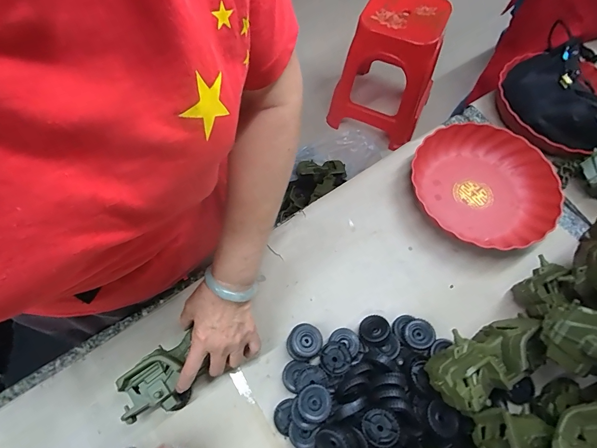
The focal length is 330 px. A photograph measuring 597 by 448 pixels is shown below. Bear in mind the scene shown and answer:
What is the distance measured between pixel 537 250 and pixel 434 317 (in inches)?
7.57

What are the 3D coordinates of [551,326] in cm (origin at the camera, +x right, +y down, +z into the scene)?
(30.3, 12.3, 39.9)

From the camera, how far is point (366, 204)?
0.597m

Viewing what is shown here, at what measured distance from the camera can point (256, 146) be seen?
13.05 inches

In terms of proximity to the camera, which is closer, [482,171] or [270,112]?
[270,112]

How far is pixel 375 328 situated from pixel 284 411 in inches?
6.70

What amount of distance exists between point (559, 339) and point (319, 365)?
0.294 meters

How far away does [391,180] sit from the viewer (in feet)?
2.015

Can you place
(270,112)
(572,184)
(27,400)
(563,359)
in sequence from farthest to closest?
(572,184) → (27,400) → (563,359) → (270,112)

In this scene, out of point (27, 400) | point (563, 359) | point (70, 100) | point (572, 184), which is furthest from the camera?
point (572, 184)

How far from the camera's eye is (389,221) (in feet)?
1.925

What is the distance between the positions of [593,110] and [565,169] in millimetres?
106

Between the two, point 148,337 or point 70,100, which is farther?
point 148,337

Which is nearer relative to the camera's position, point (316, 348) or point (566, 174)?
point (316, 348)

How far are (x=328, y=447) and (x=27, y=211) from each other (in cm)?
41.2

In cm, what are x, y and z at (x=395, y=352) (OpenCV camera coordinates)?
(13.6, 18.1, 47.0)

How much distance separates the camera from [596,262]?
1.352ft

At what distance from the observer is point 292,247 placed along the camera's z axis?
0.563m

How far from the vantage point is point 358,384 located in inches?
17.18

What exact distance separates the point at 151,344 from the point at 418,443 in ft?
1.271

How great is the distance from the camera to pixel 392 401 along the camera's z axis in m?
0.413

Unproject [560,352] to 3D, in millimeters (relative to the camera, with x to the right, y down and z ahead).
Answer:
(309, 151, 393)

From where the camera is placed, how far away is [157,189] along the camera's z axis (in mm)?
210
